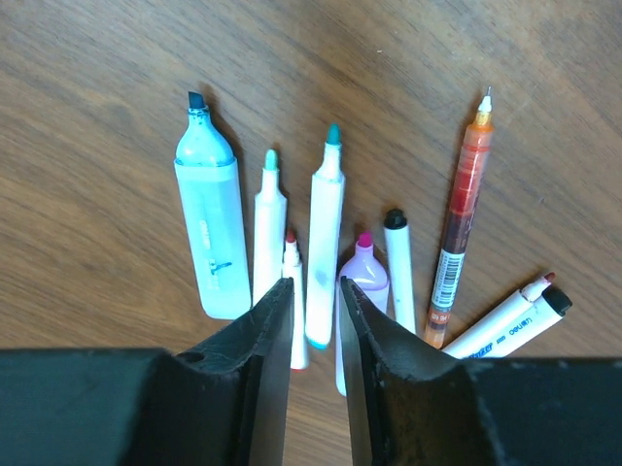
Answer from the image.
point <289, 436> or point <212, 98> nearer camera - Point <212, 98>
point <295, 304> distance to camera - 181 millimeters
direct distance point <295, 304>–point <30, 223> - 128 millimeters
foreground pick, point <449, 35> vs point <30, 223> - Point <449, 35>
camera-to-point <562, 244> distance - 163 millimeters
